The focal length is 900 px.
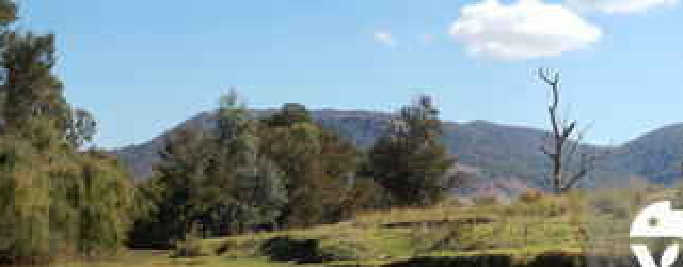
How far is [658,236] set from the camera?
20609 mm

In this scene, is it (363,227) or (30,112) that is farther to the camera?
(30,112)

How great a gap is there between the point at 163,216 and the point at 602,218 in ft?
162

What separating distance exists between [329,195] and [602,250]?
5440 cm

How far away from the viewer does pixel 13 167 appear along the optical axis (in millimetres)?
46015

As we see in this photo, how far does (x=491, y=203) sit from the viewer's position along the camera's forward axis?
4175 centimetres

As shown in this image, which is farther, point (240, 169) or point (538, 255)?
point (240, 169)

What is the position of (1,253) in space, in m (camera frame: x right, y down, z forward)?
(-18.42, 6.49, 47.01)

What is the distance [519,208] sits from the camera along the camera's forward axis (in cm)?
3521

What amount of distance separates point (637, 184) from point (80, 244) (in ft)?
97.7

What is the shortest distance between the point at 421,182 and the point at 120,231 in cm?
3211

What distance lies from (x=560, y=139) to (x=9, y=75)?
34872 millimetres

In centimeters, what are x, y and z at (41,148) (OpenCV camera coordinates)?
(-2028, 102, 5903)

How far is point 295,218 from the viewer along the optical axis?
70.7 m

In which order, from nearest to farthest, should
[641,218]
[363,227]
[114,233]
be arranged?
[641,218], [363,227], [114,233]

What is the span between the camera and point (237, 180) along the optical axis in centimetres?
6852

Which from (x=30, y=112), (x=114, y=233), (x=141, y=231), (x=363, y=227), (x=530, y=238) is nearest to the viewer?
(x=530, y=238)

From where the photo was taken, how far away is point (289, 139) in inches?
3088

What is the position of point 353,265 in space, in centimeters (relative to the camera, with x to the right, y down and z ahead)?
(34, 428, 2914)

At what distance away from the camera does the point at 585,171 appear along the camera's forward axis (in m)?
53.9

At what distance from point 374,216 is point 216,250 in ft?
26.4

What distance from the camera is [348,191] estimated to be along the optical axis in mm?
76375

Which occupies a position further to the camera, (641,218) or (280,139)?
(280,139)
